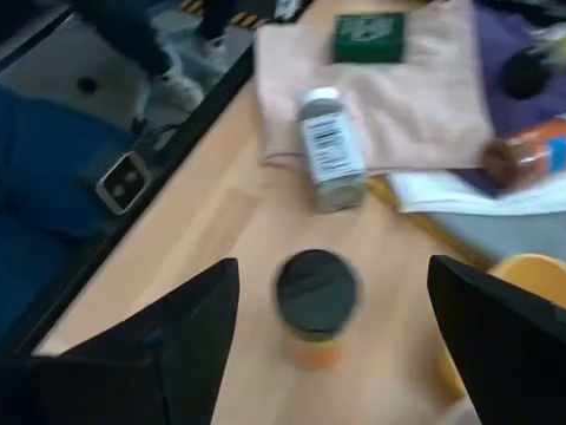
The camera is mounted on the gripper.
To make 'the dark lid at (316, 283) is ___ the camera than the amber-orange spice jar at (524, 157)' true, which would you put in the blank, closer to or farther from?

closer to

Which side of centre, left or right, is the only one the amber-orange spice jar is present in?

right

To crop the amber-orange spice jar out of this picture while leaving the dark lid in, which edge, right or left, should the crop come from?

right

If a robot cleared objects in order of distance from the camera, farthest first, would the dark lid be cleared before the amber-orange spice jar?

no

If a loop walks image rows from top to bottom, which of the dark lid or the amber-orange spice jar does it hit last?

the dark lid

